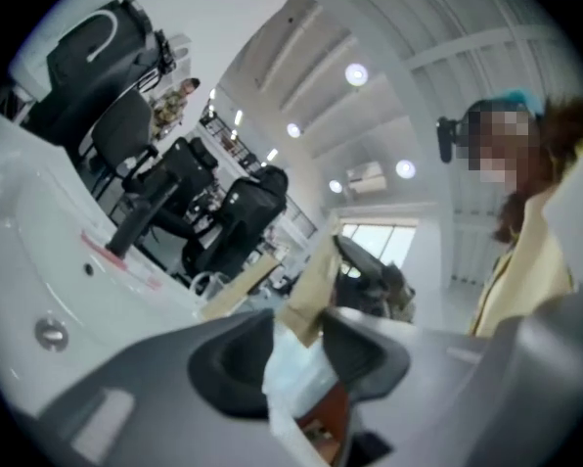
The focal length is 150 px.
the point at (413,205) / the point at (285,197) distance (m) = 4.76
range to the point at (423,254) (m) = 2.86
range to the point at (285,197) (m) = 0.84
the point at (278,210) distance to camera (m) = 0.80
the point at (420,306) z distance from camera (m) = 2.22
the point at (392,213) z-depth (m) = 4.43
closer to camera (the point at (413,205) vs the point at (304,114)) = point at (413,205)
